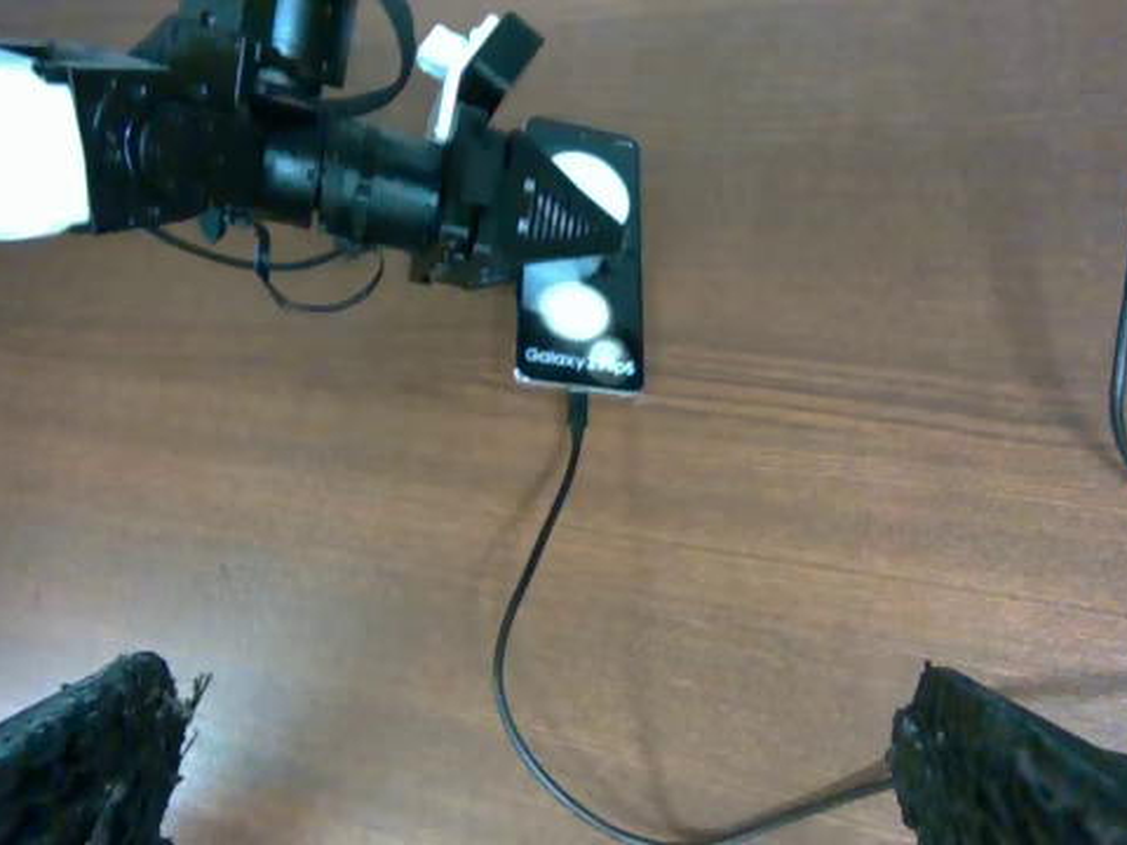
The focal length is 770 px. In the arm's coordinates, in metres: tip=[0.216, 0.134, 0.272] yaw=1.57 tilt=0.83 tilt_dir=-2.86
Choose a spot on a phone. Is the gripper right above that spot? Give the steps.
Phone: at (578, 292)
Where the gripper would land: (729, 705)
Error right in the image ≈ -0.066 m
Error up in the image ≈ 0.216 m
Image right, in the arm's axes = (cos(yaw), sin(yaw)) = (cos(1.57), sin(1.57)) = (0.001, 1.000)
Image up, in the arm's axes = (-sin(yaw), cos(yaw)) = (-1.000, 0.001)
Move = error right × image right + error up × image up = -0.066 × (0.001, 1.000) + 0.216 × (-1.000, 0.001) = (-0.216, -0.066) m
Goal = tip + move = (0.216, 0.134) + (-0.216, -0.066) = (0.000, 0.068) m
Length of the move = √((-0.216)² + (-0.066)²) = 0.226 m
Lined up (within 0.02 m)? 0.226 ≥ 0.02, so no
